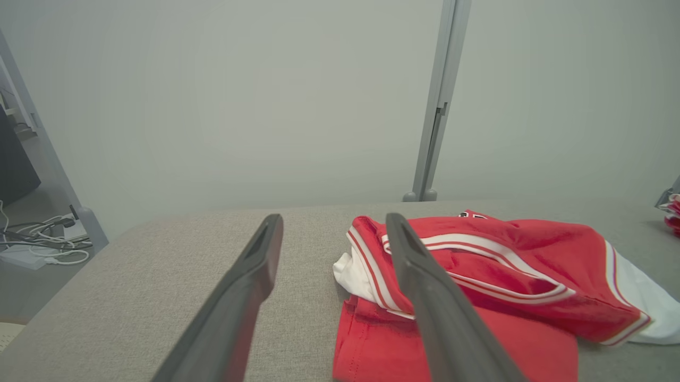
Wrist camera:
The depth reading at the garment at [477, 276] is 25 cm.
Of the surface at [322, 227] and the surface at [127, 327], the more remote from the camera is the surface at [322, 227].
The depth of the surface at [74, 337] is 25 cm.
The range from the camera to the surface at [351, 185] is 79 cm.
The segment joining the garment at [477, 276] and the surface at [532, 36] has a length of 71 cm.
